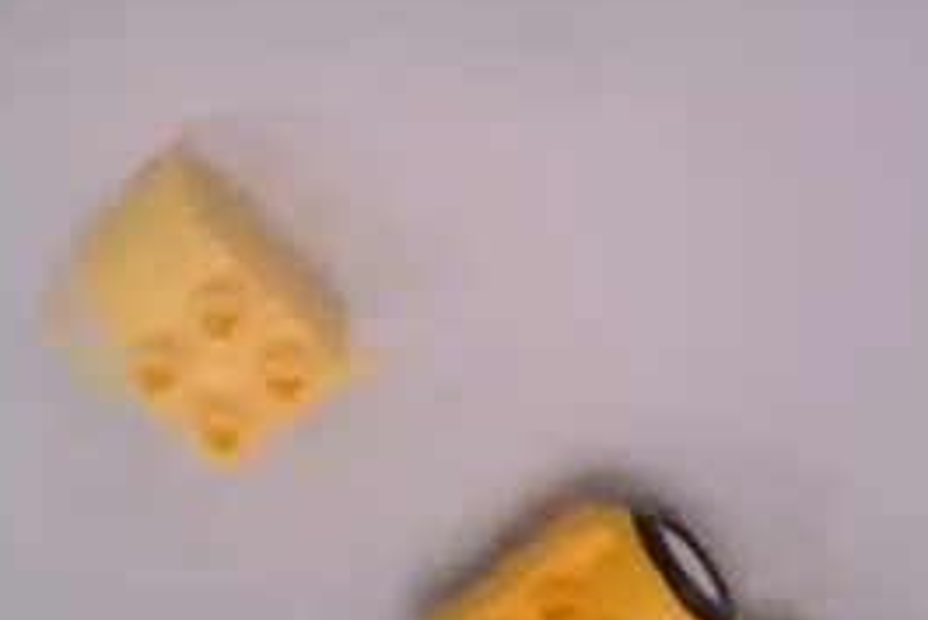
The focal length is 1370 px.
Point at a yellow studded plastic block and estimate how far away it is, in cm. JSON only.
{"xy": [222, 327], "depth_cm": 23.5}
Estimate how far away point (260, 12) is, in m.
0.235
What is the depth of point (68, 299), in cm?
25.6
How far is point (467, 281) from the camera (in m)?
0.254
